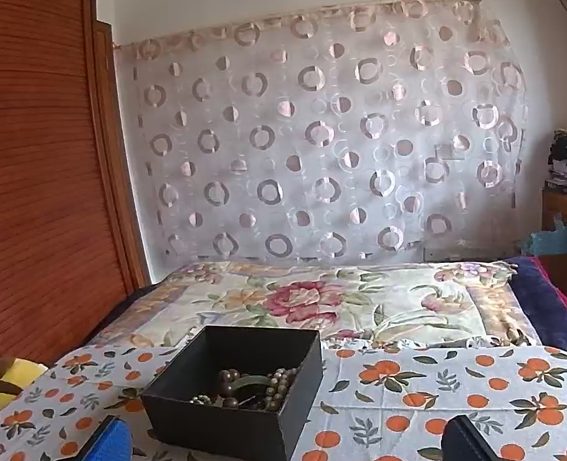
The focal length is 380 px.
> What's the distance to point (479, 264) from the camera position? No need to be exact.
Looks like 135 centimeters.
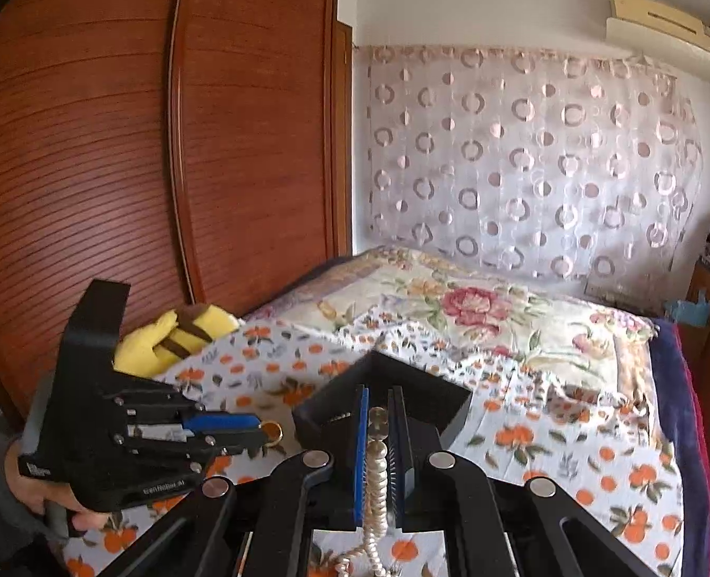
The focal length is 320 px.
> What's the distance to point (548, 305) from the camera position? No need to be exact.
Looks like 110 centimeters.
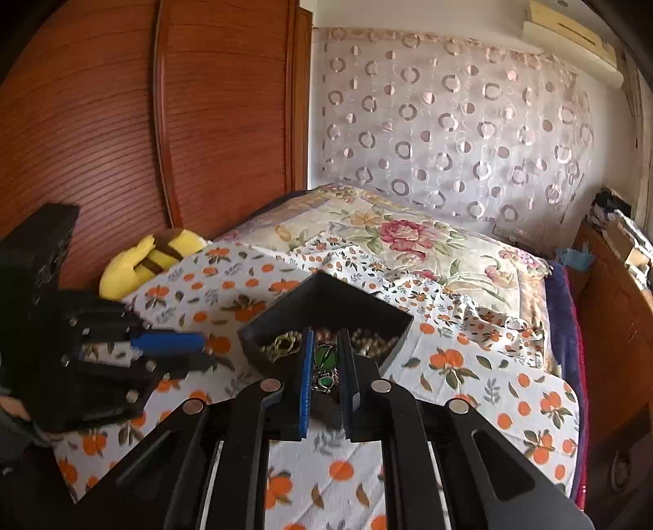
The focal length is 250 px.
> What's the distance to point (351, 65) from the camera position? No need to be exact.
Looks like 153 centimeters.
